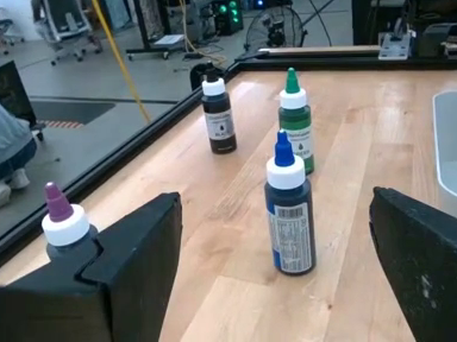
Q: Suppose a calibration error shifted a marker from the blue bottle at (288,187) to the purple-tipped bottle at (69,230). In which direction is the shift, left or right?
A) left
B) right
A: A
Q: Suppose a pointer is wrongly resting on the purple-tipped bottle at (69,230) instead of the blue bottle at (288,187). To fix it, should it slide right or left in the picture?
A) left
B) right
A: B
